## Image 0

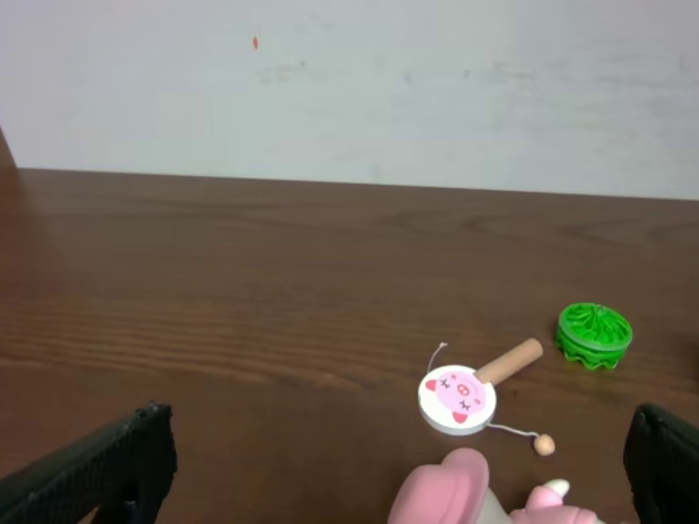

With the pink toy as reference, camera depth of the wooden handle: farther.
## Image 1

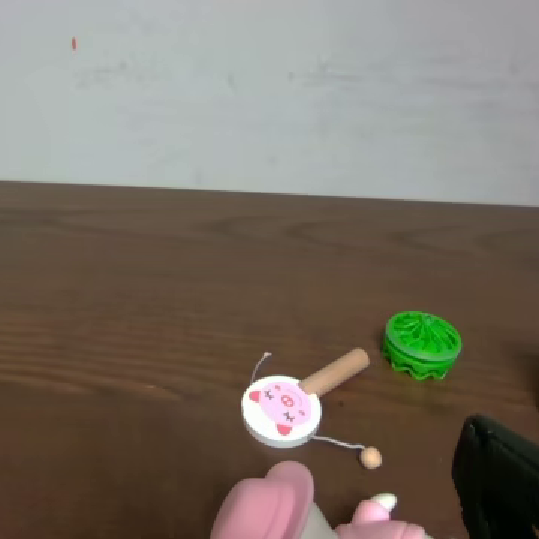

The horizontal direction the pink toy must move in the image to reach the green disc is right.
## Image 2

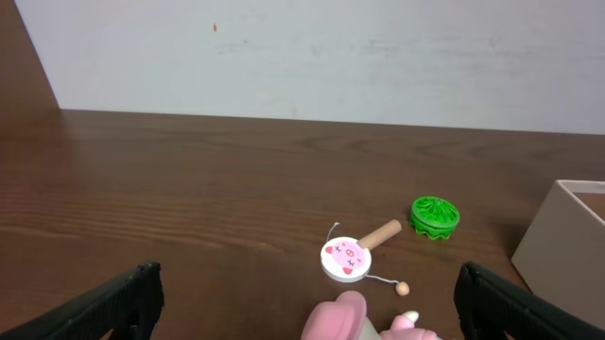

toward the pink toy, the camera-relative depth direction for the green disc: closer
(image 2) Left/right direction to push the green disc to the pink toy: left.
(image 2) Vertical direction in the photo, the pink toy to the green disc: up.
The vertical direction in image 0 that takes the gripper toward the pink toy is down.
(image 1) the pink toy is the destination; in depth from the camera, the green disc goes closer
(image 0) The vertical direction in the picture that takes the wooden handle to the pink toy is down.
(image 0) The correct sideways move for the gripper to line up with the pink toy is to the right.
